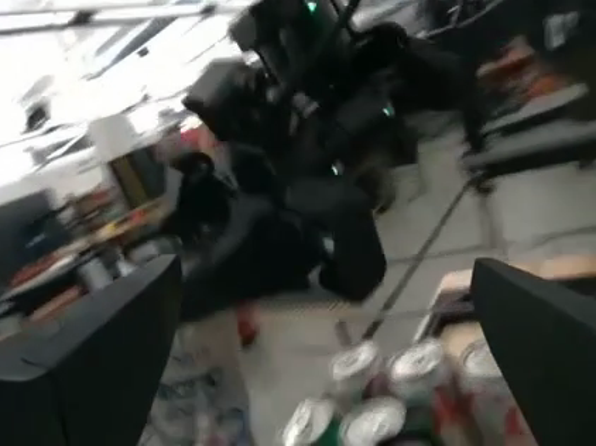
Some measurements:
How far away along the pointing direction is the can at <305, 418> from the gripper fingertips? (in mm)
~203 mm

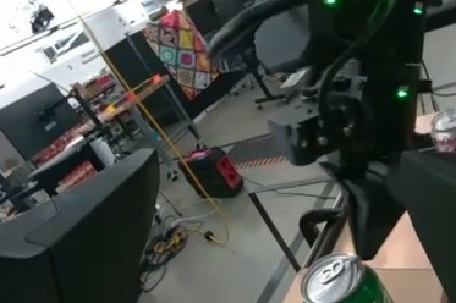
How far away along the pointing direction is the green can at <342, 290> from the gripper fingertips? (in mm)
~141 mm

